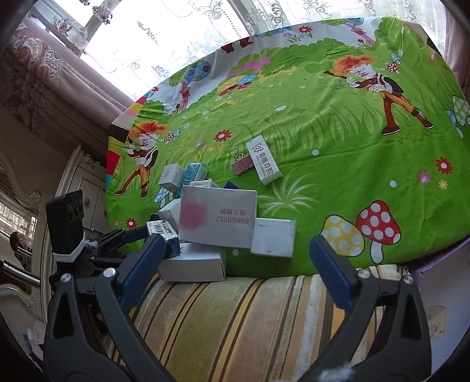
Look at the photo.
**Question:** Could a parallel gripper set to 0.01 m close around the narrow white box at (263, 163)? Answer in JSON.
**Answer:** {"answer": false}

**Question:** For the pink binder clip at (242, 166) and the striped cushion at (235, 317), whose distance to the camera is larger? Answer in JSON.
**Answer:** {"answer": "pink binder clip"}

**Question:** Planning a pinch grasp: is the small white carton at (273, 238) narrower than the 0.022 m finger gap? Answer in JSON.
**Answer:** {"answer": false}

**Question:** nearer the camera? the small white carton at (273, 238) or the narrow white box at (263, 163)
Answer in JSON.
**Answer:** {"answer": "small white carton"}

